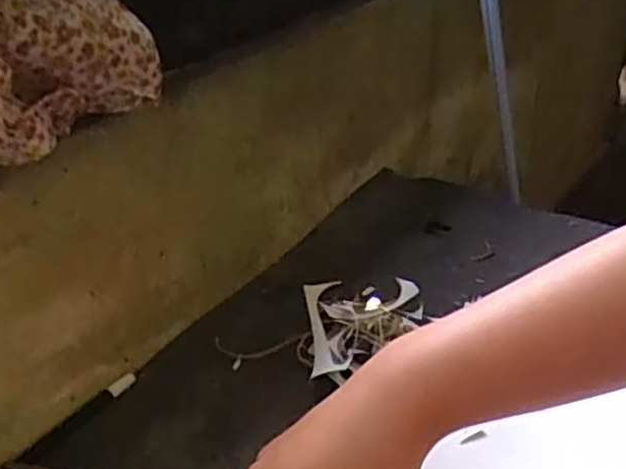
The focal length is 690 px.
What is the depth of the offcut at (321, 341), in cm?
51.4
